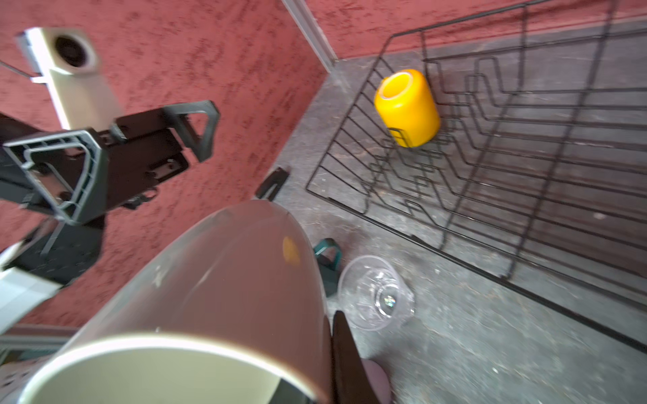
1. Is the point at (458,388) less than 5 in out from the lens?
Nope
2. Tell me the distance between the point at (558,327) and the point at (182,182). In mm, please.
765 mm
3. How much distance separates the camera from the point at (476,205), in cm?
33.3 cm
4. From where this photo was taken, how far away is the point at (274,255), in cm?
7.9 cm
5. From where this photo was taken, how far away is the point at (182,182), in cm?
63.1 cm
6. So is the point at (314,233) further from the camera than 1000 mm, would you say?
Nope
